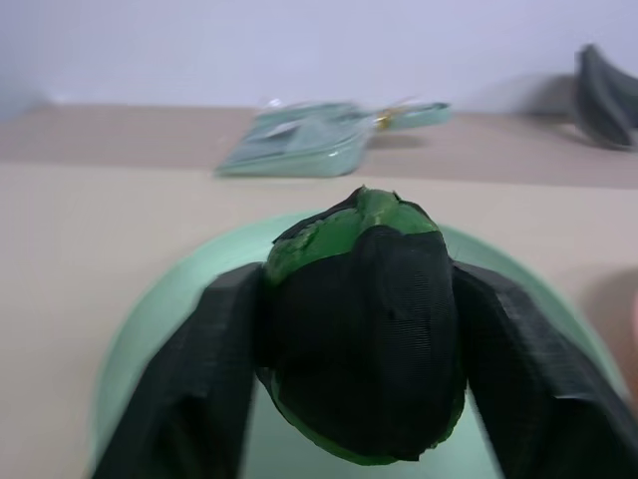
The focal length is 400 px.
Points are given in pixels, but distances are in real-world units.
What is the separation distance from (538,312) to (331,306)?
3.8cm

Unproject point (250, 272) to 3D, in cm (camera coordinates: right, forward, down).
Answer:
(-1.6, 9.0, 0.7)

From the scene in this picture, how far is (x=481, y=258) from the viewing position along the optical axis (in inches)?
8.61

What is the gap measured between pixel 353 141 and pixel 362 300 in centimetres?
30.5

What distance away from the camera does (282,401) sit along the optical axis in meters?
0.09

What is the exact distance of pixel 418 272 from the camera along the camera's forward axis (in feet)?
0.25

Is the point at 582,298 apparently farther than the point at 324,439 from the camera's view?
Yes

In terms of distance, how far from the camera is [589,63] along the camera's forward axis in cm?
38.1

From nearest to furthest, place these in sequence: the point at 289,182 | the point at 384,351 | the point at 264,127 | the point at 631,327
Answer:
the point at 384,351
the point at 631,327
the point at 289,182
the point at 264,127

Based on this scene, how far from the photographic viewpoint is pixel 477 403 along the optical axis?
7.9cm

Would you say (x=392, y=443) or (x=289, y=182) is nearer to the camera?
(x=392, y=443)

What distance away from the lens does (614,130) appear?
1.222 ft

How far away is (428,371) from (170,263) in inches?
7.78

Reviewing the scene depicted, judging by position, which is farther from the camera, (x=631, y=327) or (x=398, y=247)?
(x=631, y=327)

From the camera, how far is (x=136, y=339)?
0.17 meters

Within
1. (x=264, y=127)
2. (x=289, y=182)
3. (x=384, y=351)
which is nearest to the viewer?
(x=384, y=351)

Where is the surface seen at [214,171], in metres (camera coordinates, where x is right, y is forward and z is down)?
(-0.092, 0.349, -0.062)

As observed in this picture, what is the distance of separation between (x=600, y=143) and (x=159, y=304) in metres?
0.43

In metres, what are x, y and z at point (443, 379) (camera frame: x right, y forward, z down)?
(0.023, 0.073, 0.026)

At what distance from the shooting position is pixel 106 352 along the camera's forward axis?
178 mm

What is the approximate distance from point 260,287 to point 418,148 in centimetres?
33.3

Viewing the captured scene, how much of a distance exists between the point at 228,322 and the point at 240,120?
42.4 centimetres

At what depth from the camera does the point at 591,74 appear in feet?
1.25
